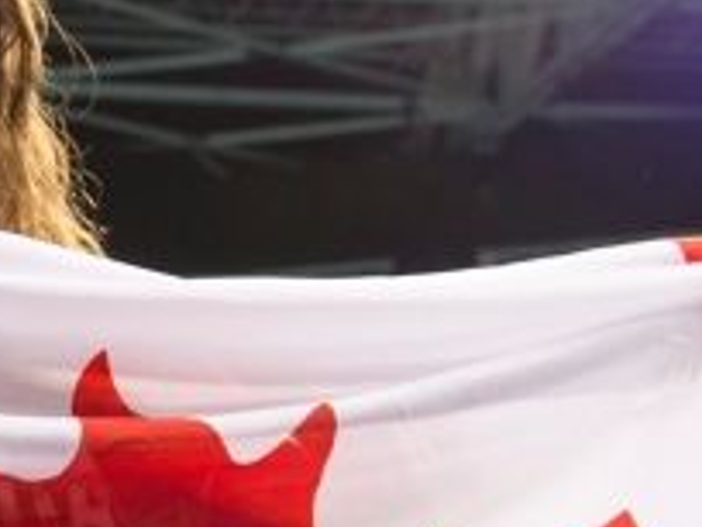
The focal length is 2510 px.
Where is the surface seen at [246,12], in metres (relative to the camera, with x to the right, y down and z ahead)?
(-0.83, -1.98, 19.84)

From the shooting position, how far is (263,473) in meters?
2.10

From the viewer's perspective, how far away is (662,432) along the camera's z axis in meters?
2.26

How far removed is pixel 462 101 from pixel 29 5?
18.3 metres

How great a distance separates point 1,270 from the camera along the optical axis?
213 centimetres

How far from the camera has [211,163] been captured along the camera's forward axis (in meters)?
21.3

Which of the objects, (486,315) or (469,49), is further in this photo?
(469,49)

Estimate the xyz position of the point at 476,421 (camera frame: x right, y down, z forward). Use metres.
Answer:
(0.11, 0.14, 2.21)

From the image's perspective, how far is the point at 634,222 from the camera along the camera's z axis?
20.8m

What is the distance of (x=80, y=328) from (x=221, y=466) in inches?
6.5

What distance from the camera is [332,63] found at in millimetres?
20285

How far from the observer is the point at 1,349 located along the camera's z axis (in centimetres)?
207

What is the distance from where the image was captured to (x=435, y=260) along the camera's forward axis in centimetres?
2029

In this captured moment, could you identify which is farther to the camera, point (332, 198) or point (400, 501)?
point (332, 198)

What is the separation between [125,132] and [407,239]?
2.65m

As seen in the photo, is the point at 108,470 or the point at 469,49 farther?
the point at 469,49

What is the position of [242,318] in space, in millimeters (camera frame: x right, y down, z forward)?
(-93, 47, 2156)

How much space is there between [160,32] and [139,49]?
0.46 meters

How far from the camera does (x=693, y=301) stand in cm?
230

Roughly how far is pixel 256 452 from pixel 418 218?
1834 cm

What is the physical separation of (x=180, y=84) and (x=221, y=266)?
178cm
